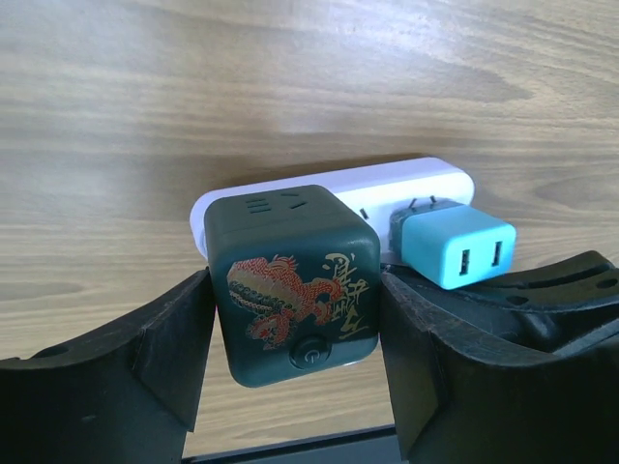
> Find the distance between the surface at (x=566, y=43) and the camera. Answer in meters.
Estimated at 0.226 meters.
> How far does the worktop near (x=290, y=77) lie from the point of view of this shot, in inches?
It's 7.6 inches away.
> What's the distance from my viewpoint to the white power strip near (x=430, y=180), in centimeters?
Maybe 20.0 centimeters.
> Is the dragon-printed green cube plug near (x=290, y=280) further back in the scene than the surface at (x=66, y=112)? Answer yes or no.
No
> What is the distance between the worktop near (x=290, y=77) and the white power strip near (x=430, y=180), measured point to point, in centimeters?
Close to 9.0 centimeters.
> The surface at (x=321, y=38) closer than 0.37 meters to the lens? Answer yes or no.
Yes
